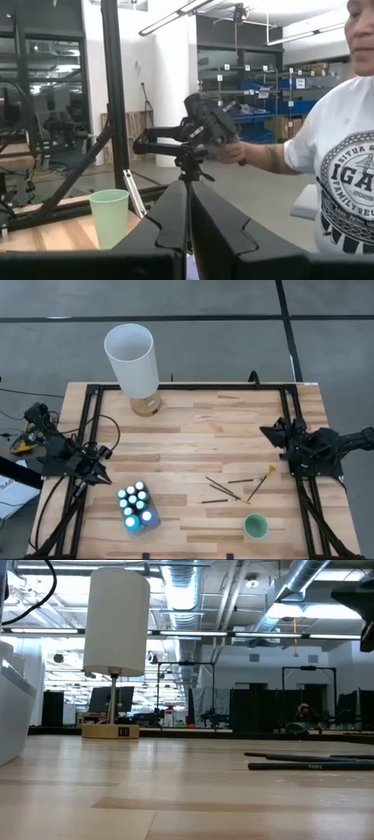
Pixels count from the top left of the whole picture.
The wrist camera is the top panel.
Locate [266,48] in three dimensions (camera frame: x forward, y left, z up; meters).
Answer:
(5.567, -1.483, 1.723)

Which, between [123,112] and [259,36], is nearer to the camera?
[123,112]

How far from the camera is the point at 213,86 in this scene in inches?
205.46

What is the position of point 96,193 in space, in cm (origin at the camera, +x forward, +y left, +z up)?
(59.3, 18.9, -11.3)

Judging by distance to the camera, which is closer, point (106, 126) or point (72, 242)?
point (72, 242)

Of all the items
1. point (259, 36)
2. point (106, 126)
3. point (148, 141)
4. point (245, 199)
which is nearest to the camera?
point (106, 126)

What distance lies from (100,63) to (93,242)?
4075 millimetres

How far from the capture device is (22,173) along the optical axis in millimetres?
1809

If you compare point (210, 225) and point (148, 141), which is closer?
point (210, 225)

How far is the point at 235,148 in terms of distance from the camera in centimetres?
81.1

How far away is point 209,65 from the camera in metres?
5.176

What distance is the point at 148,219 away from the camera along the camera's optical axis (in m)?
0.072

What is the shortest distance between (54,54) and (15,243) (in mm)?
4199

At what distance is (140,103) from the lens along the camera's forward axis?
4.730 meters

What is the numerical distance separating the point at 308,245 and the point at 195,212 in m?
2.414

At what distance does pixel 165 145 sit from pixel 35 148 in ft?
4.878

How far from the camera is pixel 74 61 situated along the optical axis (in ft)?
14.029

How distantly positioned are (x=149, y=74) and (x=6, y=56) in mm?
2042

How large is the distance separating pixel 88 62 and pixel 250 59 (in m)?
2.924

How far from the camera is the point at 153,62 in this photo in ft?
14.966

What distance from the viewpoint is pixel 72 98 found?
14.048 feet

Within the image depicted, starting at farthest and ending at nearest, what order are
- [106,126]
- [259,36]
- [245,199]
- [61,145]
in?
1. [259,36]
2. [245,199]
3. [61,145]
4. [106,126]

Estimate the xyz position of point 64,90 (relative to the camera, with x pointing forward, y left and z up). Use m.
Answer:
(4.237, 1.842, 0.745)
